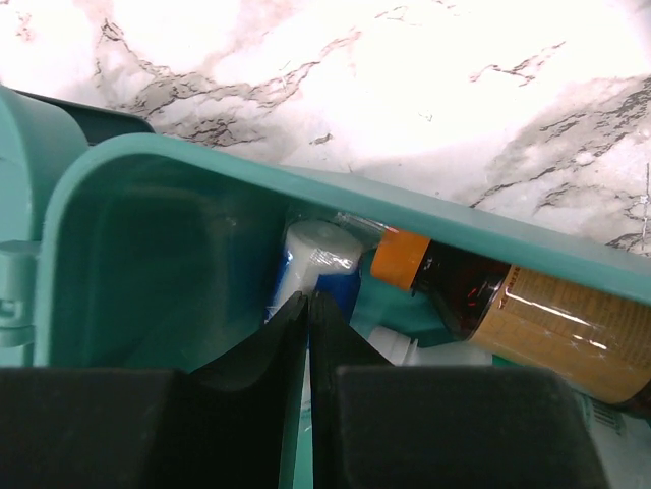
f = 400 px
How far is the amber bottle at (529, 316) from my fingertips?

That's about 0.074 meters.

